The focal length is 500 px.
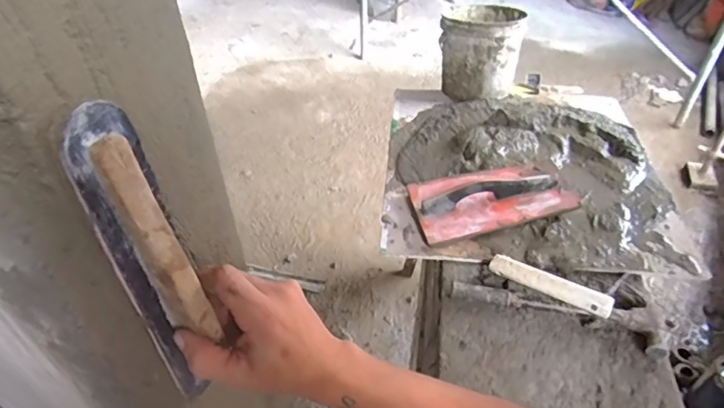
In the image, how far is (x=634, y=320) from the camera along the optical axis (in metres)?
0.76

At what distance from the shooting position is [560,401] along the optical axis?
680mm

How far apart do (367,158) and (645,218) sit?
168.2 cm

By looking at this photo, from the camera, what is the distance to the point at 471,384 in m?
0.70

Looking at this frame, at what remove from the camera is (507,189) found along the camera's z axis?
903 mm

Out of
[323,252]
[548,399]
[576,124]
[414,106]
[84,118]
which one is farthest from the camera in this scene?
[323,252]

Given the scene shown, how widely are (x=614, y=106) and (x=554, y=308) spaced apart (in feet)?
2.24

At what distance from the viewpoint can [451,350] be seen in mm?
732

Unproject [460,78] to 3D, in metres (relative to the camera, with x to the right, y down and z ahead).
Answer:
(0.241, -0.302, 1.221)

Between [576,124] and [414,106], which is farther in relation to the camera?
[414,106]

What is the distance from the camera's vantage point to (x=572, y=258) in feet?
2.82

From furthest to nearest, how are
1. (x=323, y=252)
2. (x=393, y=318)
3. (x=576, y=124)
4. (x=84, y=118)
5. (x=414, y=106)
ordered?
(x=323, y=252)
(x=393, y=318)
(x=414, y=106)
(x=576, y=124)
(x=84, y=118)

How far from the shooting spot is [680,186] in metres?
2.14

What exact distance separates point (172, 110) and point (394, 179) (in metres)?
0.76

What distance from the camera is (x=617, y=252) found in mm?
873

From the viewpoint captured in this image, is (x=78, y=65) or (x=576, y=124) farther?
(x=576, y=124)

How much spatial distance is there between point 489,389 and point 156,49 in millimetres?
624

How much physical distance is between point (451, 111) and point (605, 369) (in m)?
0.67

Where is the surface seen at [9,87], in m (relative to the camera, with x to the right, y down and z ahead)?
(-0.149, -0.049, 0.214)

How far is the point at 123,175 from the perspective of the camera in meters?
0.26

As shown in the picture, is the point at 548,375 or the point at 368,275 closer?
the point at 548,375

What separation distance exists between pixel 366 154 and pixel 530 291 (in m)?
1.80

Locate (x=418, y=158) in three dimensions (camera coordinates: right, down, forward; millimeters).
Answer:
(121, -96, 1061)
